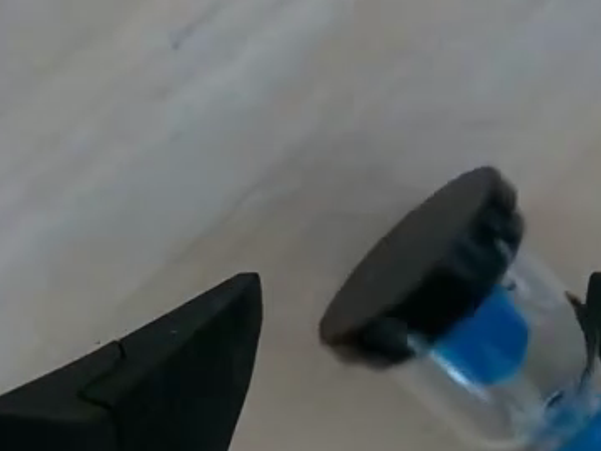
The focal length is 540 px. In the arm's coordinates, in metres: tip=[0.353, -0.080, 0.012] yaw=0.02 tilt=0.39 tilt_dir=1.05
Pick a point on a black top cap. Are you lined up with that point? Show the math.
Black top cap: at (431, 268)
Where the gripper would land: (421, 290)
Offset right in the image ≈ -0.005 m
Offset up in the image ≈ 0.007 m
Image right, in the arm's axes = (cos(yaw), sin(yaw)) = (cos(0.02), sin(0.02)) = (1.000, 0.020)
Image up, in the arm's axes = (-sin(yaw), cos(yaw)) = (-0.020, 1.000)
Move = offset right × image right + offset up × image up = -0.005 × (1.000, 0.020) + 0.007 × (-0.020, 1.000) = (-0.005, 0.007) m
New position = tip + move = (0.353, -0.080) + (-0.005, 0.007) = (0.348, -0.073) m
Distance to move = √((-0.005)² + 0.007²) = 0.009 m
Lined up (within 0.02 m)? 0.009 < 0.02, so yes
